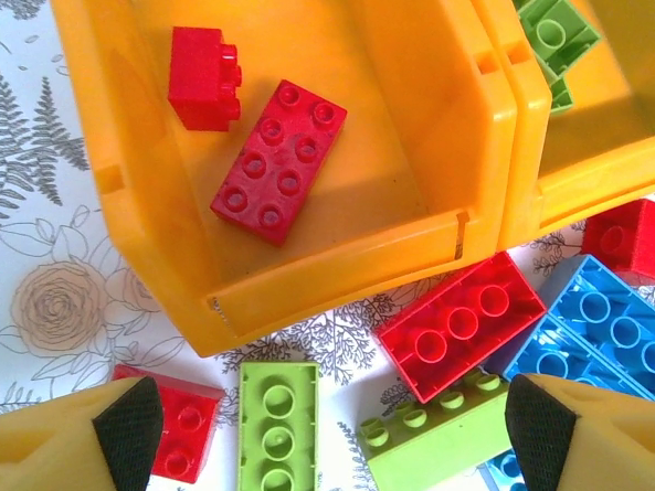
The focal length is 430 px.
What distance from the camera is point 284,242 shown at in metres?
0.192

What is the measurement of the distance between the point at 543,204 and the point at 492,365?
70 mm

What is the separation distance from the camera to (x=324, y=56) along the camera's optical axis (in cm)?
20.4

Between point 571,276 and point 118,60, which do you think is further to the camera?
point 571,276

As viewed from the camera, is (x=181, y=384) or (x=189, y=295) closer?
(x=189, y=295)

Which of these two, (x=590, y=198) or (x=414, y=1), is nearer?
(x=414, y=1)

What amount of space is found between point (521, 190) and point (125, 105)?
13.2cm

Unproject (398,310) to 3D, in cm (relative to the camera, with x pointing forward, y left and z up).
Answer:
(19.3, -3.2, -2.9)

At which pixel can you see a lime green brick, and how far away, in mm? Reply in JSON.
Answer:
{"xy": [553, 29], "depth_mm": 175}

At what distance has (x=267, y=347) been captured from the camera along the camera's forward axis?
0.615 ft

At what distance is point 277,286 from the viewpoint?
0.476 feet

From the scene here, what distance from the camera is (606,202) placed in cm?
16.6

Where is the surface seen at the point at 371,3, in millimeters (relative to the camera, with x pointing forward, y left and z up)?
(182, -19, 104)

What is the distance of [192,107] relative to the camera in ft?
0.566

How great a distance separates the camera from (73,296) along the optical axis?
0.606 feet

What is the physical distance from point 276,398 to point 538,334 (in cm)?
11.0

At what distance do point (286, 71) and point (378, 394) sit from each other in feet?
0.505

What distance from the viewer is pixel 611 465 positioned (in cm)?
6.2
